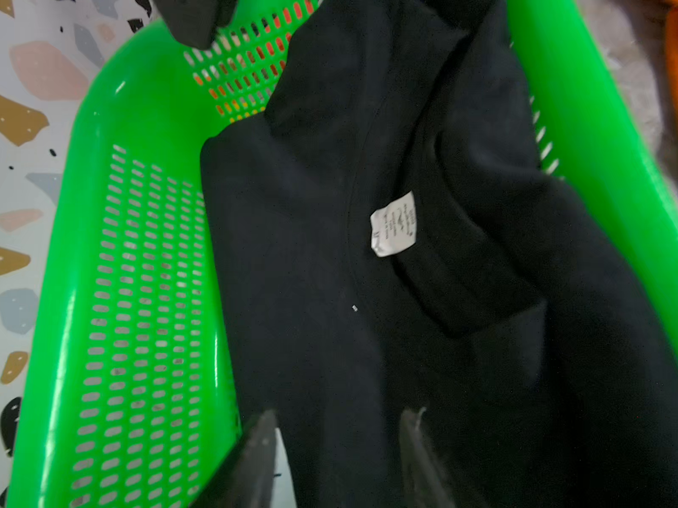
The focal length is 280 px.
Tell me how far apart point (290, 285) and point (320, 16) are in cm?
14.9

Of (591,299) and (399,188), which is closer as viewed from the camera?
(591,299)

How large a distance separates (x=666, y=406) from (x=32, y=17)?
1.632 feet

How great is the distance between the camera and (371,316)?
166 millimetres

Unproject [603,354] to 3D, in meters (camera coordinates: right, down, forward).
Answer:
(0.075, 0.027, 0.079)

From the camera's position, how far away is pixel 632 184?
0.294 feet

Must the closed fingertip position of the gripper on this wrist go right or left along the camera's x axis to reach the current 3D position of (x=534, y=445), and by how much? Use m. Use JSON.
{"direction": "right", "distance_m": 0.065}

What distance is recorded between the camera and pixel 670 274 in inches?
3.20

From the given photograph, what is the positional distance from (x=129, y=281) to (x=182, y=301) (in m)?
0.036

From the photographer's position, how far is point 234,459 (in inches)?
2.74

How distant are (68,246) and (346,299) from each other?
155 mm

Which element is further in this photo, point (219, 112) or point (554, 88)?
point (219, 112)

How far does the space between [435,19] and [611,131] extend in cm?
9.9

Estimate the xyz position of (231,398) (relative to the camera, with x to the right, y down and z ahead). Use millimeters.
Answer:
(-76, 96, 200)

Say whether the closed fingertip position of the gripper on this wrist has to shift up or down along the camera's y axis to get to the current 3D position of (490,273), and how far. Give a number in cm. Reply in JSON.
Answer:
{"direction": "up", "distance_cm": 4.6}

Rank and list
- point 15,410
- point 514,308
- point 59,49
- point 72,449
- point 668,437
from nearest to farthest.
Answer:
point 668,437 < point 514,308 < point 72,449 < point 15,410 < point 59,49

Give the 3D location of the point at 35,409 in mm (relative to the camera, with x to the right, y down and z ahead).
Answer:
(-140, 68, 130)

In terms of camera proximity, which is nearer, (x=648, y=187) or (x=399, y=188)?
(x=648, y=187)

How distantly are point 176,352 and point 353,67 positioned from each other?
0.201m

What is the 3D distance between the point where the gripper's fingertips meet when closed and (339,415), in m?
0.069

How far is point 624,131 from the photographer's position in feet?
0.308

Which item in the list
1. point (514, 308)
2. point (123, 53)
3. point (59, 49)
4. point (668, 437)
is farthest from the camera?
point (59, 49)

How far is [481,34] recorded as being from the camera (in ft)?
0.414

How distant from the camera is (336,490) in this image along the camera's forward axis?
144 mm

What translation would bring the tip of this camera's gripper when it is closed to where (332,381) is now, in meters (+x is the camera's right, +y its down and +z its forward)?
(-0.005, 0.016, 0.068)

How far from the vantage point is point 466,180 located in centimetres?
11.3

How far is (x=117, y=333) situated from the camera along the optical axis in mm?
160
